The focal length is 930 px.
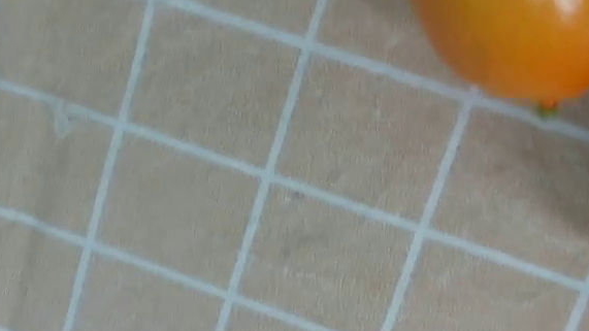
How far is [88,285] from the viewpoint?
293 mm

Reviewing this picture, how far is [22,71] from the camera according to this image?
28.6cm

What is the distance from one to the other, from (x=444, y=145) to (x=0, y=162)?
13.7 centimetres

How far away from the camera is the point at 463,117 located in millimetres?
269

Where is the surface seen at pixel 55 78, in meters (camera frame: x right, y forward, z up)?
(-0.073, 0.285, 0.027)

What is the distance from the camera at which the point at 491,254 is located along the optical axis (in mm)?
273

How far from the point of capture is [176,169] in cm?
28.3

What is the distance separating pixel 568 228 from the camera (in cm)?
26.9

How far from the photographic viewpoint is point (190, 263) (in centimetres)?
28.6

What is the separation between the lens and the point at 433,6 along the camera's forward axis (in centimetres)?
21.9

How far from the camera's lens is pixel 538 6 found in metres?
0.206

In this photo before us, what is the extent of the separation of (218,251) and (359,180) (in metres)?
0.048

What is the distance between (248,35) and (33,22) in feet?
0.219

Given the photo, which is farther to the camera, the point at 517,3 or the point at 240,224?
the point at 240,224

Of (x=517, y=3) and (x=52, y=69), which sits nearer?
(x=517, y=3)

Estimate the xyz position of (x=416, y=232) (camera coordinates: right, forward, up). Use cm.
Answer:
(3.5, 27.6, -2.0)

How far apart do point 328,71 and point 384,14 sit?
0.022 m

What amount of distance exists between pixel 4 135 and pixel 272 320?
0.335 ft

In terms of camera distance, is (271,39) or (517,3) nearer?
(517,3)

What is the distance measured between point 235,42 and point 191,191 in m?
0.047

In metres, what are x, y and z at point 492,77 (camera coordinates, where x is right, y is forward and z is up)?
(0.046, 0.223, 0.020)
